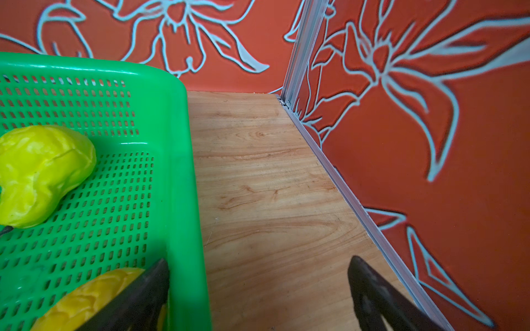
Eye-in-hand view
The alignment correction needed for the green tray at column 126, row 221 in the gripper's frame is 13.9cm left and 4.9cm down.
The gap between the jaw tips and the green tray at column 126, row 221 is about 16.8cm.
